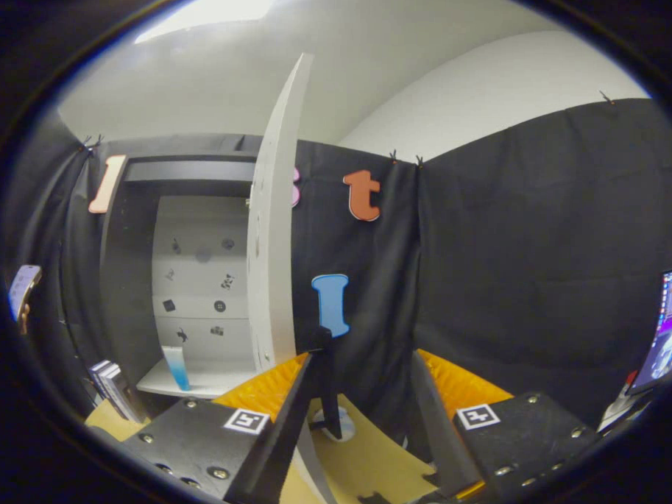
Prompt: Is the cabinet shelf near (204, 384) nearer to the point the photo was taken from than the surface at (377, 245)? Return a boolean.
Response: true

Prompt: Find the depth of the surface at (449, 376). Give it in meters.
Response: approximately 0.10 meters

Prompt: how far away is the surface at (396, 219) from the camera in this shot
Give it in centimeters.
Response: approximately 105 centimeters

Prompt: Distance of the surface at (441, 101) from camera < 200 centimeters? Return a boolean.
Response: true

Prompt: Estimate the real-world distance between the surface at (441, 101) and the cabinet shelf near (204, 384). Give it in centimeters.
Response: approximately 187 centimeters

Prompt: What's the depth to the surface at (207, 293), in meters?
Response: approximately 0.69 meters

